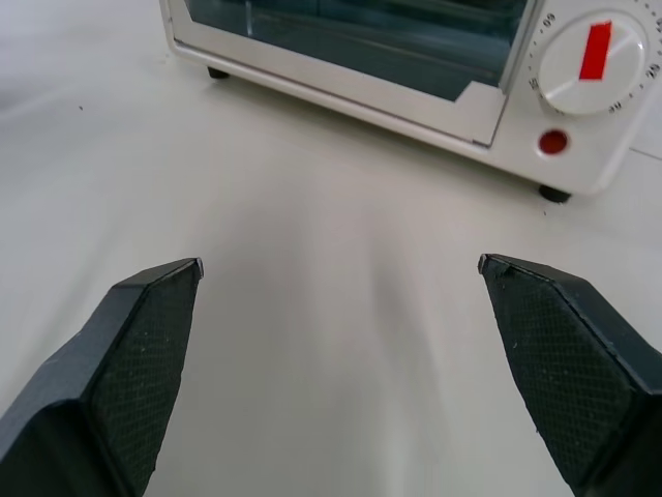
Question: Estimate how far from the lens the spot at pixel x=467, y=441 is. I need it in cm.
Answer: 12.9

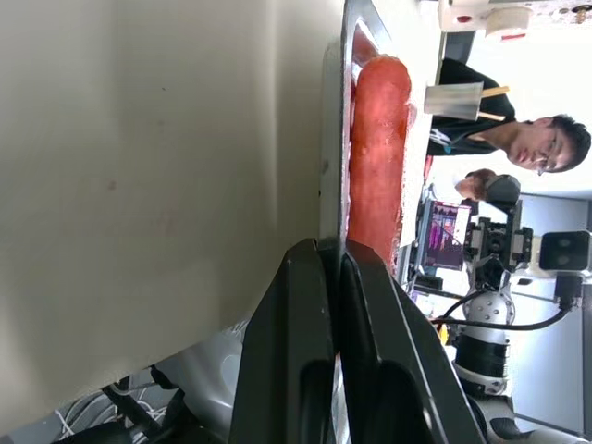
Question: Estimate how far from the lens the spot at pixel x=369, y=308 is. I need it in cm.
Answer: 6.4

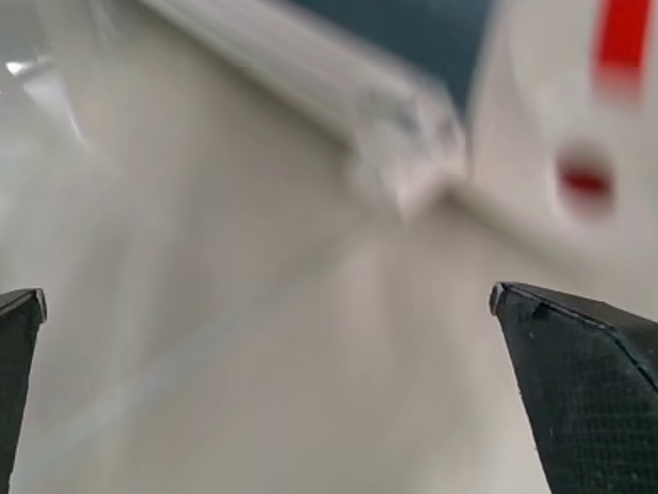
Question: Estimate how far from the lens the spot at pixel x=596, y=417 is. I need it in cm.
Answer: 8.1

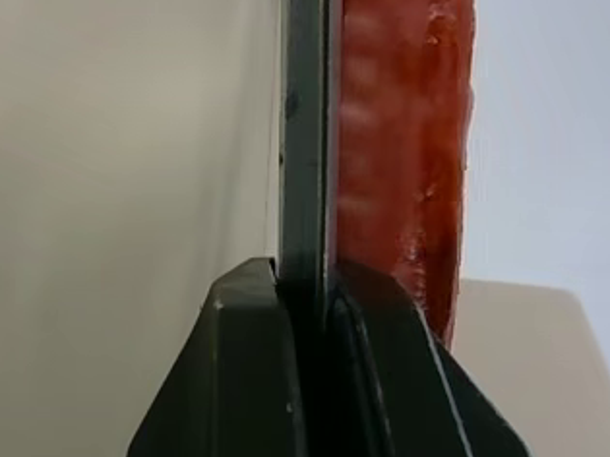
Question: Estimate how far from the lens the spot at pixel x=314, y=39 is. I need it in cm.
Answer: 8.3

